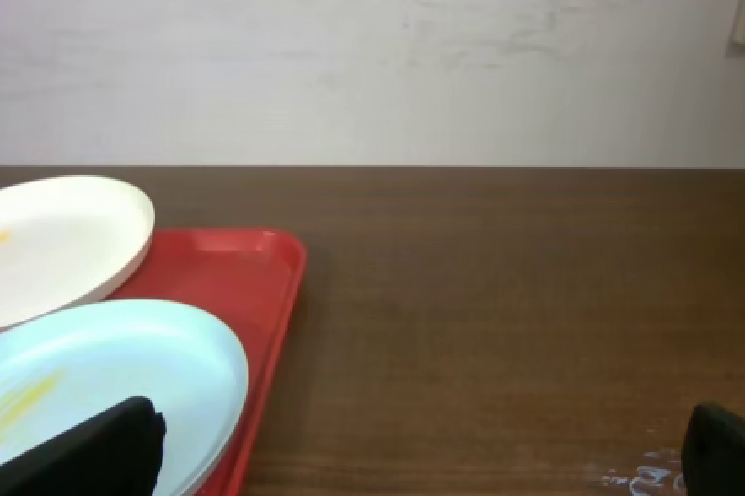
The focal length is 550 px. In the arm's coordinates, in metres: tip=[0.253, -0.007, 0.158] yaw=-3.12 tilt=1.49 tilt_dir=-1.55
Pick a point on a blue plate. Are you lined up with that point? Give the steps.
Blue plate: at (56, 390)
Spot straight below the gripper: below the image
Offset right in the image: about -0.214 m
Offset up in the image: about 0.167 m
Image right, in the arm's axes = (cos(yaw), sin(yaw)) = (cos(-3.12), sin(-3.12)) = (-1.000, -0.022)
Image up, in the arm's axes = (-sin(yaw), cos(yaw)) = (0.022, -1.000)
Move = offset right * image right + offset up * image up = -0.214 * (-1.000, -0.022) + 0.167 * (0.022, -1.000) = (0.218, -0.162) m
Goal = tip + move = (0.253, -0.007) + (0.218, -0.162) = (0.471, -0.169) m
Distance to move = sqrt(0.218^2 + (-0.162)^2) = 0.272 m
Lined up (within 0.02 m)? 0.272 >= 0.02, so no
